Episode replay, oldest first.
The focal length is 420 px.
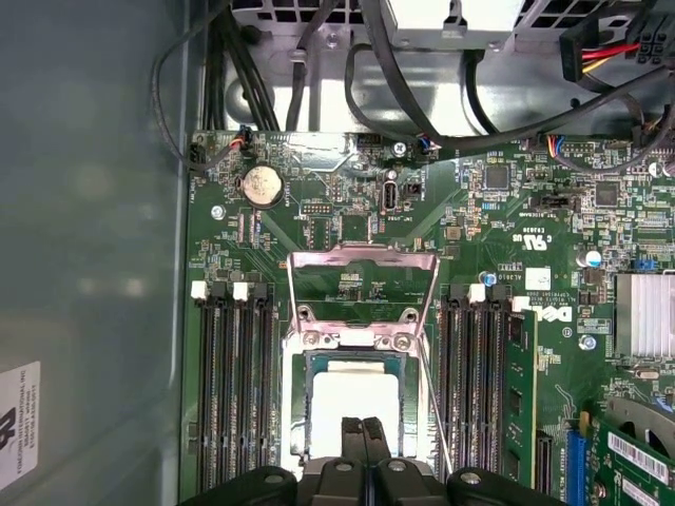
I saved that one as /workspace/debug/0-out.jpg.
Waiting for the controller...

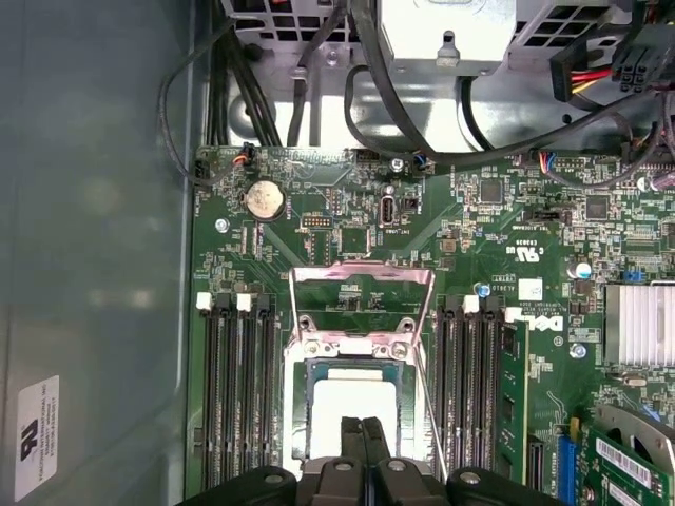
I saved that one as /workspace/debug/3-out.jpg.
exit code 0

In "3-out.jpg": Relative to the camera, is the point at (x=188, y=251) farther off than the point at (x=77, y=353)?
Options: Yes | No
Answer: Yes
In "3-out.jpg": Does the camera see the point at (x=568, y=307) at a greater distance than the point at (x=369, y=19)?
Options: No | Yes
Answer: Yes
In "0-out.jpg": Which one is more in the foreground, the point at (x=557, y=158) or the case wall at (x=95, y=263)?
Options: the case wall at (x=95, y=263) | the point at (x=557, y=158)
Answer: the case wall at (x=95, y=263)
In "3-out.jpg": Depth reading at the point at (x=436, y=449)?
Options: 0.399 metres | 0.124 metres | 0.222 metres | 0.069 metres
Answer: 0.222 metres
